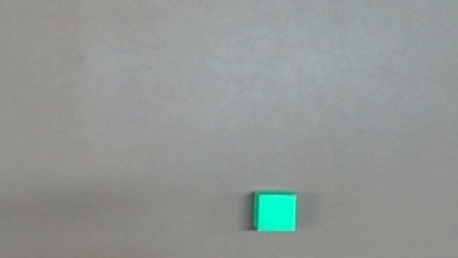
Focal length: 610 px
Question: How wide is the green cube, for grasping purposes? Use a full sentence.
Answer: The green cube is roughly 40 millimetres across.

